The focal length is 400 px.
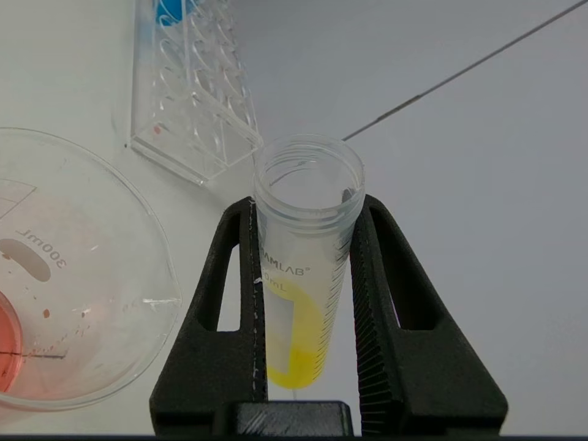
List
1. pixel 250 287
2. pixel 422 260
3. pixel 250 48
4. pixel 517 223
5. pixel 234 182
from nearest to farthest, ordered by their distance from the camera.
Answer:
pixel 250 287, pixel 517 223, pixel 422 260, pixel 234 182, pixel 250 48

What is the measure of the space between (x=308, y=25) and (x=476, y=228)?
0.347 m

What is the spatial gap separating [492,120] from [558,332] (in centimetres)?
17.2

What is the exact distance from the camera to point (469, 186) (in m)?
0.331

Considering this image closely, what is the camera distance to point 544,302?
10.85 inches

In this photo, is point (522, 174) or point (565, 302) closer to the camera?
point (565, 302)

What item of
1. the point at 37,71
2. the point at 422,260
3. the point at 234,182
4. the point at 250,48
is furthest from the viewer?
the point at 250,48

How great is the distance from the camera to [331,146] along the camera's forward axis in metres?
0.121

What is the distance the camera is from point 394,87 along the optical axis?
0.406 meters

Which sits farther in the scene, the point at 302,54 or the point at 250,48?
the point at 250,48

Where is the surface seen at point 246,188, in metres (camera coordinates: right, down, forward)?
(-0.053, -0.035, 0.443)

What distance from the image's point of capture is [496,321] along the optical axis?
28.6 centimetres

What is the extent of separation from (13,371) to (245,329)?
151mm

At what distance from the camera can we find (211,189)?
1.250 feet

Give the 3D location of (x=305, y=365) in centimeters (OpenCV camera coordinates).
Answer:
(0.4, 5.5, 15.2)

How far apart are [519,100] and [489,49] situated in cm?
6.1

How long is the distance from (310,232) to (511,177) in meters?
0.266

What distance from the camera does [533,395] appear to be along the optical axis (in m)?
0.261

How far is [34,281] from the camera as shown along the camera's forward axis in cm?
16.9

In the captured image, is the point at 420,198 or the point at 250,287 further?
the point at 420,198

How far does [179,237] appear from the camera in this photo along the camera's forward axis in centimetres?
31.0

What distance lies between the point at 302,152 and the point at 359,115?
31.6cm

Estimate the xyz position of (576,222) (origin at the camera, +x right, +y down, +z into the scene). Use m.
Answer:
(0.192, 0.002, 0.282)
